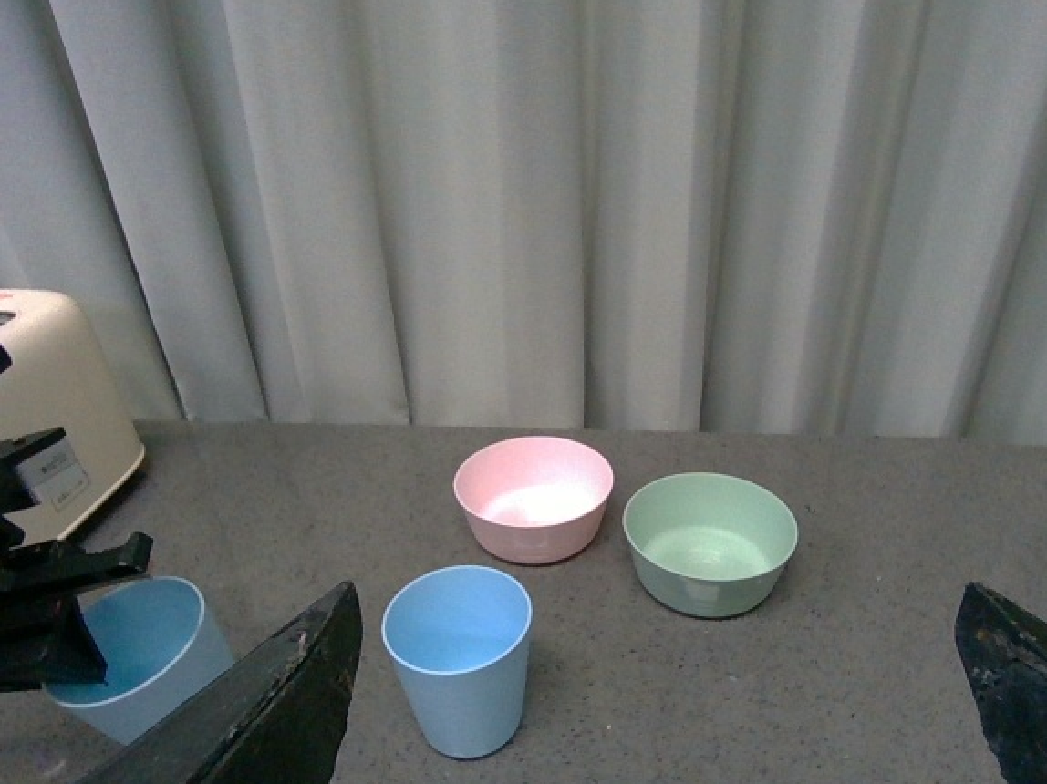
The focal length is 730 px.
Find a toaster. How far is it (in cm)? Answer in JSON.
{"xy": [59, 385], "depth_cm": 53.3}
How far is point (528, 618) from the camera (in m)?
0.377
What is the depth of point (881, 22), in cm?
53.6
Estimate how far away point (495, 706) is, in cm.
36.7
